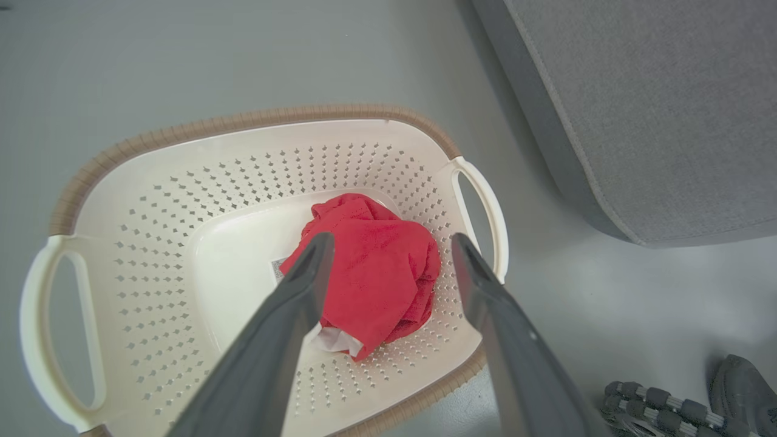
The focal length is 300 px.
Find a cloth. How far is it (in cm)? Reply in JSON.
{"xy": [376, 260], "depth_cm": 28.7}
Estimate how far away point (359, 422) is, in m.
0.20
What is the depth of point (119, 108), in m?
0.34
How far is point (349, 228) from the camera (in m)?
0.30
